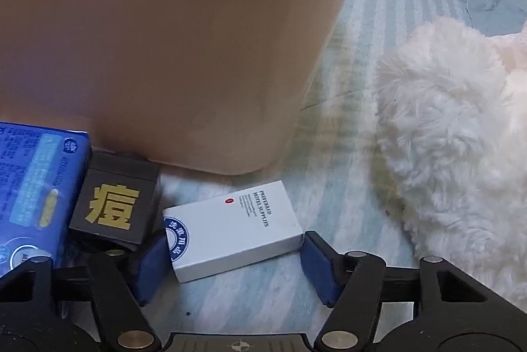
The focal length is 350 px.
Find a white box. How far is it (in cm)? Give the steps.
Pixel: (242, 227)
Edges: (169, 246), (294, 215)
Apparent span = √((294 − 169)² + (246 − 215)²) = 129 px
Real span ≈ 5.5 cm
Depth = focal length × real span / apparent span = 350 × 5.5 / 129 = 14.9 cm
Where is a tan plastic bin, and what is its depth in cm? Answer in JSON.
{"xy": [166, 18], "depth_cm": 10.0}
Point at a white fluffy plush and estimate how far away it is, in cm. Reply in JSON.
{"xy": [495, 133], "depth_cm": 11.6}
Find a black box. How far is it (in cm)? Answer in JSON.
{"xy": [114, 213], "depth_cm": 13.6}
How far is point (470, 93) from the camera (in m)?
0.12
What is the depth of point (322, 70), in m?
0.24
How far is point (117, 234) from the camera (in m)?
0.13
